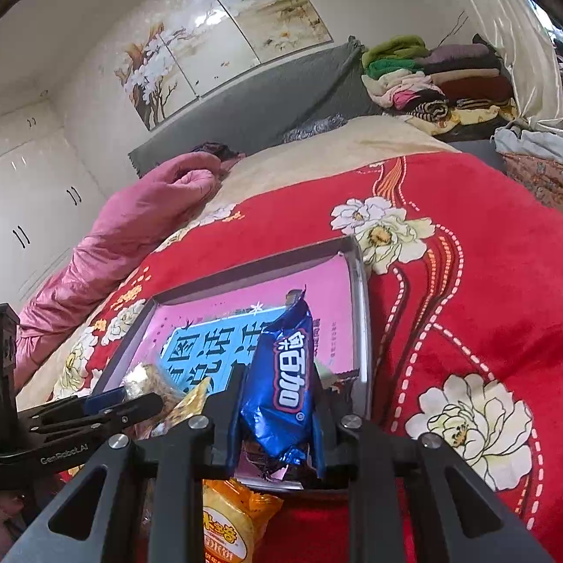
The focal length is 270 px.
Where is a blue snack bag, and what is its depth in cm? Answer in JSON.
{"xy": [277, 396], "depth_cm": 8.6}
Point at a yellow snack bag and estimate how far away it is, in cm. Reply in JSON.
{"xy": [236, 516], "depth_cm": 9.0}
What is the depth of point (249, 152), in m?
1.809
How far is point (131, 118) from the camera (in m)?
1.823
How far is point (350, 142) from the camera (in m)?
0.828
